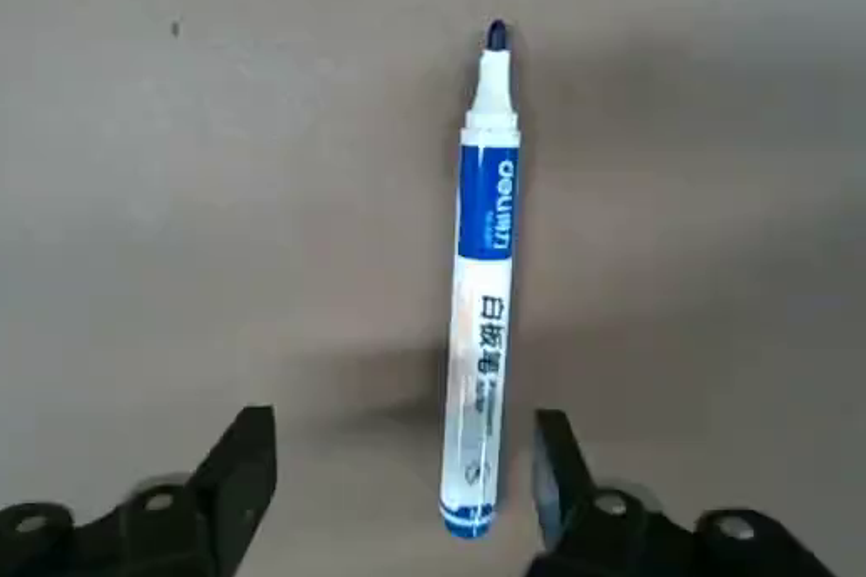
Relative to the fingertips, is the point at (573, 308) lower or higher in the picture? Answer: Higher.
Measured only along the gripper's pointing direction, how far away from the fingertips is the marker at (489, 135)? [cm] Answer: Roughly 0.9 centimeters.
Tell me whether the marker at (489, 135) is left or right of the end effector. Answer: Right.
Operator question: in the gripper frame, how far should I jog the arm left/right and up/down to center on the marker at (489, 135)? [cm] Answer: 2.0 centimeters right / 7.1 centimeters up.
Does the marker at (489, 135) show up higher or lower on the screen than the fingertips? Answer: Higher.
